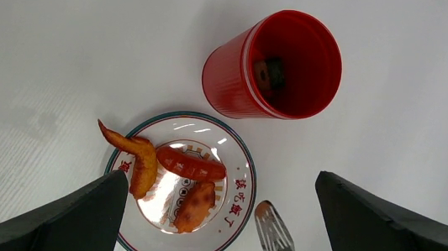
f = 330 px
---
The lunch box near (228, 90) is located 22.4 cm from the end effector's fingertips.
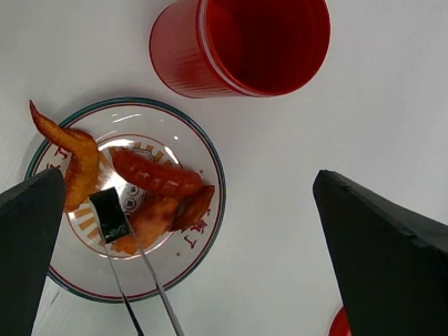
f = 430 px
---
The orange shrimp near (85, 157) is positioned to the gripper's left.
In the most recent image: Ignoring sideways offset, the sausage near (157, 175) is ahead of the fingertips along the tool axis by 15.1 cm.
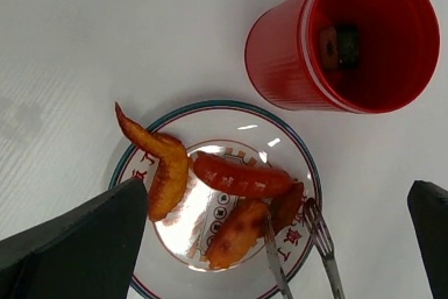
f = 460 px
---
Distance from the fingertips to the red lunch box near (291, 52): 19.3 cm.
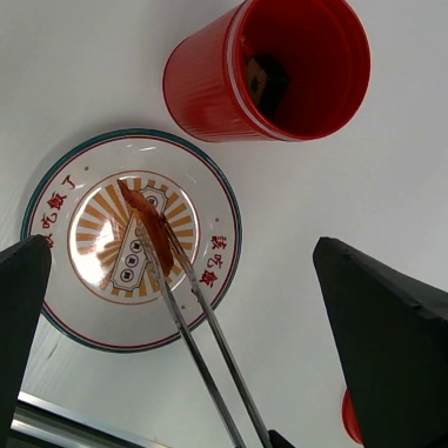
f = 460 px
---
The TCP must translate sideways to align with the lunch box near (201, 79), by 0.8 cm right.
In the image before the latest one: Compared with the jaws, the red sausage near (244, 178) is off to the left.
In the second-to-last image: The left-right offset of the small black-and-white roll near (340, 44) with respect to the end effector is 5.0 cm right.
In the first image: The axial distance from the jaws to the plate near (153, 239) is 8.7 cm.
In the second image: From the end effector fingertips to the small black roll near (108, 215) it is 28.6 cm.
